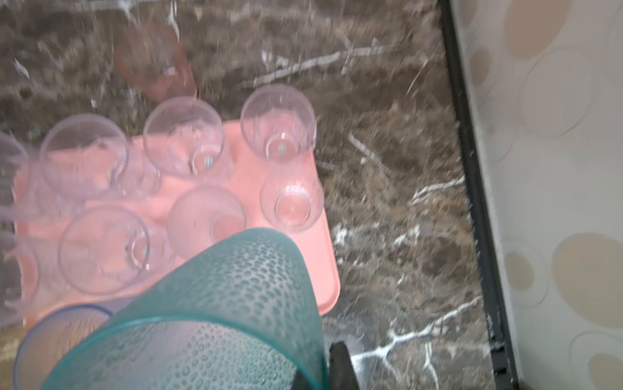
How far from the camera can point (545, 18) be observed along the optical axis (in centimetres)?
34.7

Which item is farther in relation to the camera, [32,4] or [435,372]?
[32,4]

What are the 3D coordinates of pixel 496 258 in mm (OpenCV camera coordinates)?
(320, 102, 435)

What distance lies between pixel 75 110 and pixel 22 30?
0.13m

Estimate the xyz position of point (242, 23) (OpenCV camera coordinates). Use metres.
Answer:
(-0.105, -0.248, 0.431)

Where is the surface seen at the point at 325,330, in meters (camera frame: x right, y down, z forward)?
(0.021, 0.175, 0.356)

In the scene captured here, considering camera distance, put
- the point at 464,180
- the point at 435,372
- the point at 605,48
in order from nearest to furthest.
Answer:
the point at 605,48
the point at 435,372
the point at 464,180

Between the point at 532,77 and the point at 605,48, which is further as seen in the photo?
the point at 532,77

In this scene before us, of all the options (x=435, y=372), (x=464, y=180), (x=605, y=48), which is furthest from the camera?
(x=464, y=180)

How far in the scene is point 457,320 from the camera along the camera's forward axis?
368 mm

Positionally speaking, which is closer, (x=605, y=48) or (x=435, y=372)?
(x=605, y=48)

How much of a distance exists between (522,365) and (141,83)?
716mm

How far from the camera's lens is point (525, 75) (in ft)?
1.24

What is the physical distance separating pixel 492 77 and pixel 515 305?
1.177ft

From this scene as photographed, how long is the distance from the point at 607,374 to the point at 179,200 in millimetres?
529

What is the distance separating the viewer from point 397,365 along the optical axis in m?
0.35

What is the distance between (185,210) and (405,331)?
321 millimetres

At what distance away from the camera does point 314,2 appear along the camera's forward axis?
446 millimetres

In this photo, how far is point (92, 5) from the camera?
419 millimetres

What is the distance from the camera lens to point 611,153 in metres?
0.28

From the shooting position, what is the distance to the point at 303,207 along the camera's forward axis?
1.247 ft

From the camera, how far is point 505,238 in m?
0.43

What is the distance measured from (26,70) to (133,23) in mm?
153
